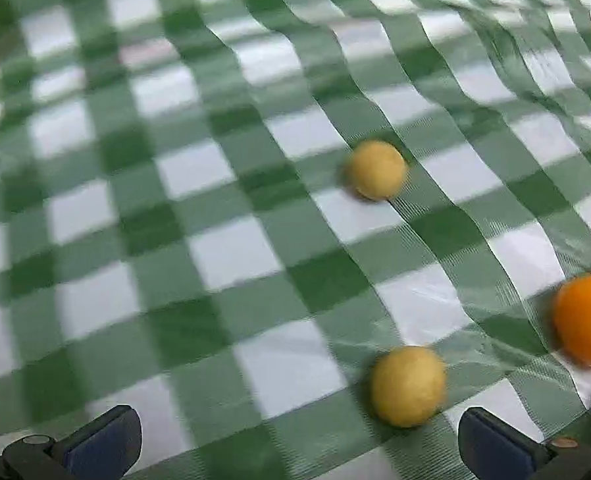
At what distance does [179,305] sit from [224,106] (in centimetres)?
12.1

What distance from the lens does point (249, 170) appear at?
23.6 centimetres

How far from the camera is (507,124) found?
25.4 centimetres

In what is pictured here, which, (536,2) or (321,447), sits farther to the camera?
(536,2)

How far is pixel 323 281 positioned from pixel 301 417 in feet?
0.187

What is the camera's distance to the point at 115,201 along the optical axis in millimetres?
225

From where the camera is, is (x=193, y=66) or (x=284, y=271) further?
(x=193, y=66)

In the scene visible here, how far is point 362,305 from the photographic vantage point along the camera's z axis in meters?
0.191

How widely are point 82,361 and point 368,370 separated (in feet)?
0.365

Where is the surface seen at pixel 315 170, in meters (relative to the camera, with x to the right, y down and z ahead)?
(0.010, -0.034, 0.235)

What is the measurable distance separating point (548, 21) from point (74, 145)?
0.341 m

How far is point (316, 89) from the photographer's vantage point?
27.0cm

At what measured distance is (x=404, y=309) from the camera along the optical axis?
19.0cm

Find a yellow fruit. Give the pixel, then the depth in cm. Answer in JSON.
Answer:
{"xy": [407, 387], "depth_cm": 15.7}

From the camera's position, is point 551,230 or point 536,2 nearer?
point 551,230

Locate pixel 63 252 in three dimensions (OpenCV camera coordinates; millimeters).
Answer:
(-106, 4, 207)

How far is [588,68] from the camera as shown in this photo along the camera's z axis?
0.973ft

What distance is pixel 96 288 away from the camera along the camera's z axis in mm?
195
